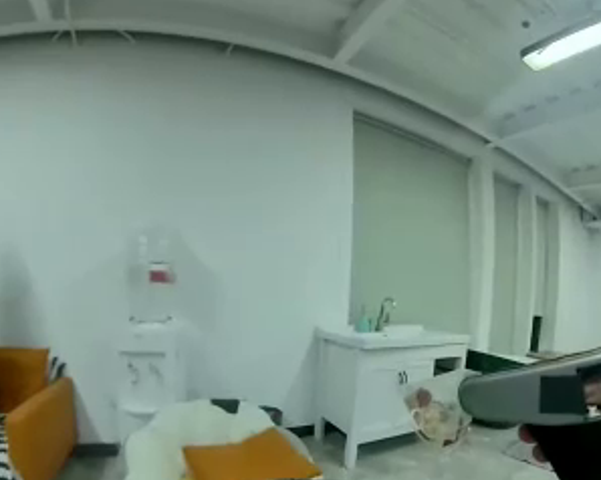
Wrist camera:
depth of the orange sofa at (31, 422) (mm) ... 838
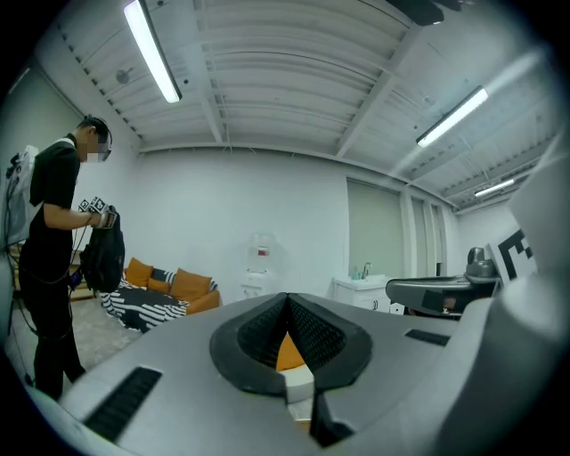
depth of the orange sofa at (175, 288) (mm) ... 1339
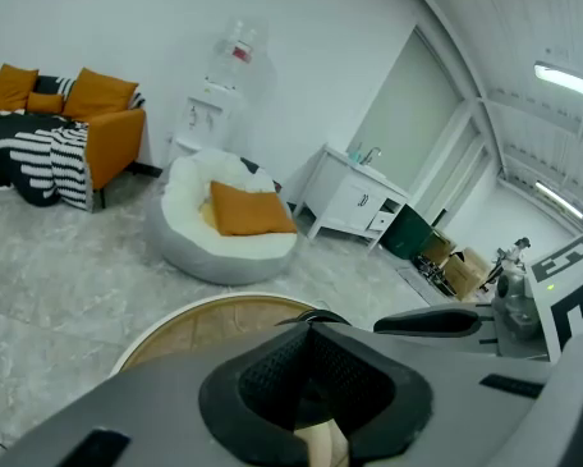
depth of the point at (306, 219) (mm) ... 2091
